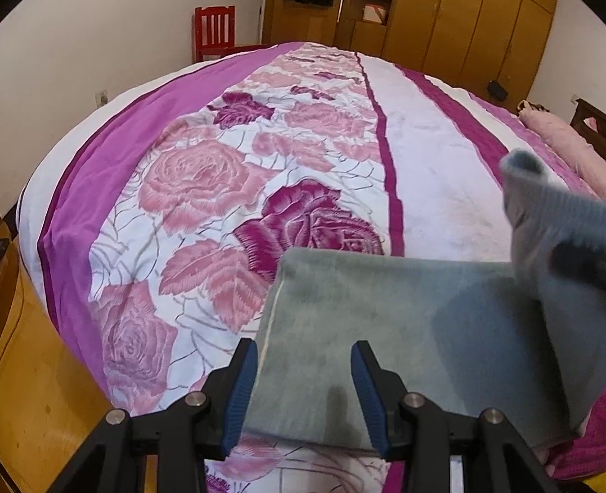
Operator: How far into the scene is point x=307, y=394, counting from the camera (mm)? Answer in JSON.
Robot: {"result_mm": 134}
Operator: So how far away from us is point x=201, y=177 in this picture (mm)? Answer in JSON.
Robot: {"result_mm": 245}
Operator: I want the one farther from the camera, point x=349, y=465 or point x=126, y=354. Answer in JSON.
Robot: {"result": "point x=126, y=354"}
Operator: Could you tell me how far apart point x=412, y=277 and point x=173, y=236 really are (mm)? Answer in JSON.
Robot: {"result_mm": 194}
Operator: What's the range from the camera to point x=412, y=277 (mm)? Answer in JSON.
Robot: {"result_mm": 209}
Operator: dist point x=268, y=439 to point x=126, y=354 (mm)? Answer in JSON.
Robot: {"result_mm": 128}
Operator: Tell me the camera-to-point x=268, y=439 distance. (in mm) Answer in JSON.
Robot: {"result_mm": 119}
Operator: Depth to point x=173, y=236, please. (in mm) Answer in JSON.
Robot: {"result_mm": 204}
